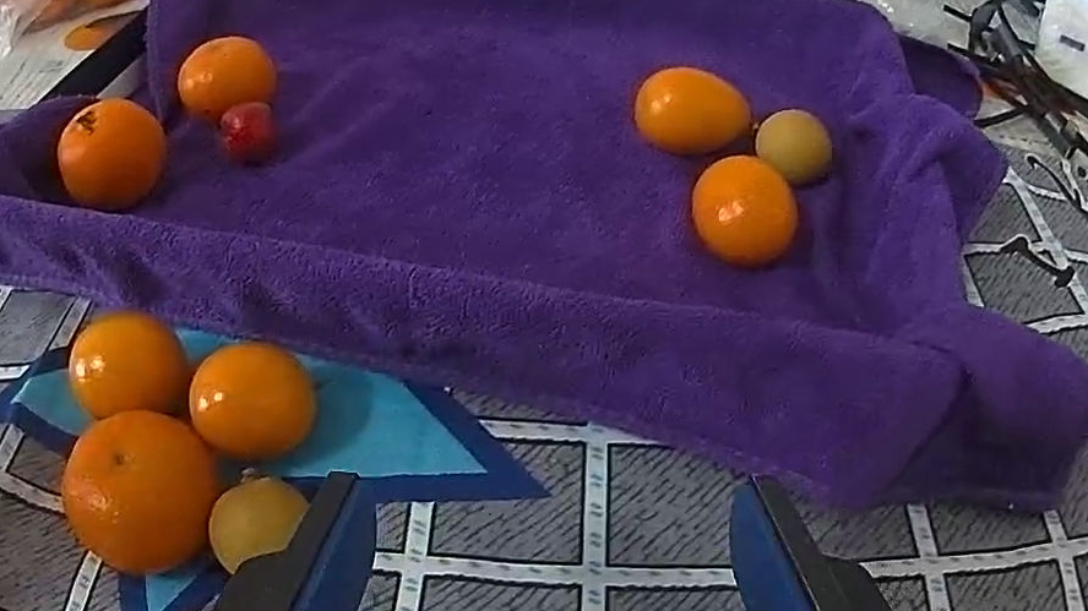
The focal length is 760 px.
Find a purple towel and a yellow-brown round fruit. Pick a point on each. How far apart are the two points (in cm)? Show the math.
Purple towel: at (466, 212), depth ≈ 24.5 cm
Yellow-brown round fruit: at (793, 140), depth ≈ 24.6 cm
Difference in the image plane ≈ 11.3 cm
Depth difference = 24.6 − 24.5 = 0.1 cm
Distance = √(difference in the image plane² + depth difference²) = √(11.3² + 0.1²) = 11.3 cm
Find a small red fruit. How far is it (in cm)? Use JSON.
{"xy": [248, 129], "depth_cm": 25.0}
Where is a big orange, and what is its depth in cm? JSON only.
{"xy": [140, 483], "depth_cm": 15.1}
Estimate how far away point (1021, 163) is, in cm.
27.8
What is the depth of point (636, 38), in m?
0.320
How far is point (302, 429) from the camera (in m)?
0.180
